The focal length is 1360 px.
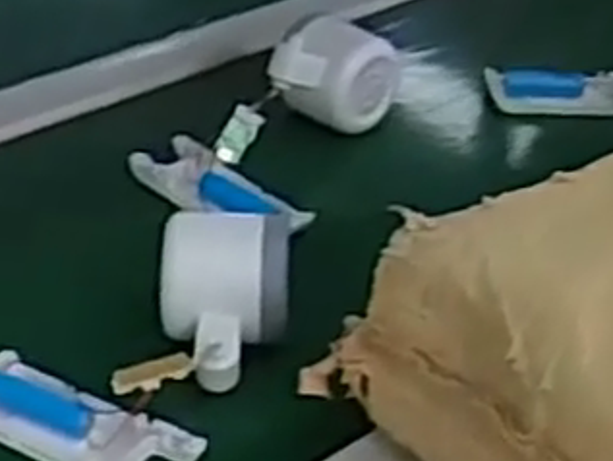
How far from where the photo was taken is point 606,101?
803 mm

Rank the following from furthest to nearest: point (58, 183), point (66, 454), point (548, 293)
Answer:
point (58, 183), point (66, 454), point (548, 293)

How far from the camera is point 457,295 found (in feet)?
1.619

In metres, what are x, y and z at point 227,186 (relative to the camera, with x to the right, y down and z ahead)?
(-0.041, -0.022, 0.703)

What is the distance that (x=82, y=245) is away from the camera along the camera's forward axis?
0.677m

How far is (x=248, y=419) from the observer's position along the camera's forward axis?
0.573m

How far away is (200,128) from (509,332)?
1.036 feet

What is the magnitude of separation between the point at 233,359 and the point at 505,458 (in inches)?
5.67

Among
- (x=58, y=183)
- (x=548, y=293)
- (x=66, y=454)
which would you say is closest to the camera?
(x=548, y=293)

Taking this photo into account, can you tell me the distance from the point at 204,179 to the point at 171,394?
16.2 cm

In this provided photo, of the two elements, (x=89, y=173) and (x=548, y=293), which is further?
(x=89, y=173)

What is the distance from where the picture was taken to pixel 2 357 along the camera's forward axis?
0.587m

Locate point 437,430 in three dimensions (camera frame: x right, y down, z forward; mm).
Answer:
(49, 75, 509)

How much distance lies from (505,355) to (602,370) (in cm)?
3.9

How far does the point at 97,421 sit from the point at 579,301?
210mm

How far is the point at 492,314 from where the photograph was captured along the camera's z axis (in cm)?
48.0

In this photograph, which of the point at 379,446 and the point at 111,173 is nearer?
the point at 379,446

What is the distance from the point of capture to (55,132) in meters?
0.749

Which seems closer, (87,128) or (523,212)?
(523,212)

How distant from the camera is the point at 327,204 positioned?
78.5 cm

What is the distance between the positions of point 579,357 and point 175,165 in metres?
0.323

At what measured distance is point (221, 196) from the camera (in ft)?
2.291

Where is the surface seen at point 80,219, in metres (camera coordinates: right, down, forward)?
(-0.113, -0.005, 0.690)
